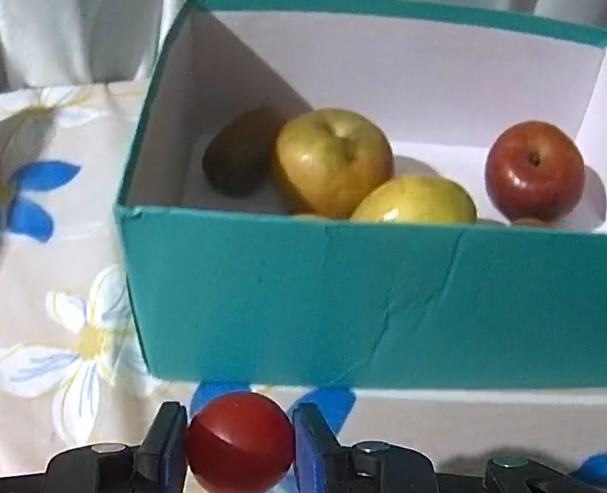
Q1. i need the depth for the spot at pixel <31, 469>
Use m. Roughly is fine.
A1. 0.25m, roughly.

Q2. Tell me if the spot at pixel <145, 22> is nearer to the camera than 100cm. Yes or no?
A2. yes

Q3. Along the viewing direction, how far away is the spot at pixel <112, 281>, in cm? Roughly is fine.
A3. Roughly 33cm.

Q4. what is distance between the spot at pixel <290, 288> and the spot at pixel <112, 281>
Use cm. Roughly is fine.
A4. Close to 13cm.

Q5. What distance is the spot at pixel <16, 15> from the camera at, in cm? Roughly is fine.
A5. The spot at pixel <16, 15> sits about 42cm away.

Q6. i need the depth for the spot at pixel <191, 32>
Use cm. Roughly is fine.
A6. 38cm, roughly.

